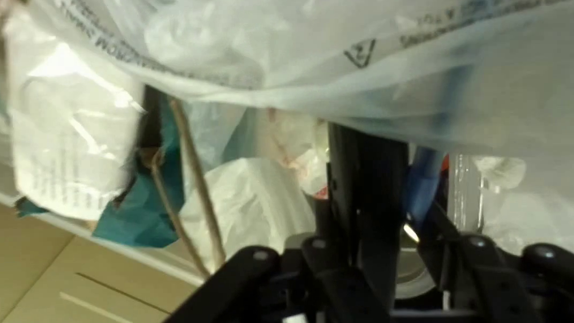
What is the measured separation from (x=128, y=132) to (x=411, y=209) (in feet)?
0.54

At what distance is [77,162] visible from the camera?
0.26 m

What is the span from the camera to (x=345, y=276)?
0.326 feet

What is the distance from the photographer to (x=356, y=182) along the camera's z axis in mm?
140

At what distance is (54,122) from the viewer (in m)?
0.23

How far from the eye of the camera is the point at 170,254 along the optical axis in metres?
0.35

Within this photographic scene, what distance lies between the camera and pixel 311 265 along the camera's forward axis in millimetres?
114

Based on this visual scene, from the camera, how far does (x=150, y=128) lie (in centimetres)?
23.2

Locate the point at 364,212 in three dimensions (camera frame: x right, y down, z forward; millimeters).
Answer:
(29, 19, 142)

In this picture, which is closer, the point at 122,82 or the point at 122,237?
the point at 122,82

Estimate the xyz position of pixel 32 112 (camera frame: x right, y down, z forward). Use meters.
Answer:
(-0.145, -0.028, 0.234)

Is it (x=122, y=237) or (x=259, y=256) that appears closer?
(x=259, y=256)

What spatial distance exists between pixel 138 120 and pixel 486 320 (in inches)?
7.75

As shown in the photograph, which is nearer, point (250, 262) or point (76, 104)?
point (250, 262)

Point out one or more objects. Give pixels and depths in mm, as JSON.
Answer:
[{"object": "black remote control", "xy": [382, 205], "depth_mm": 142}]

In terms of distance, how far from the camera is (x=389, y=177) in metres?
0.14

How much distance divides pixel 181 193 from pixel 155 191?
0.02 metres

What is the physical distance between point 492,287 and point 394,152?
0.06 metres
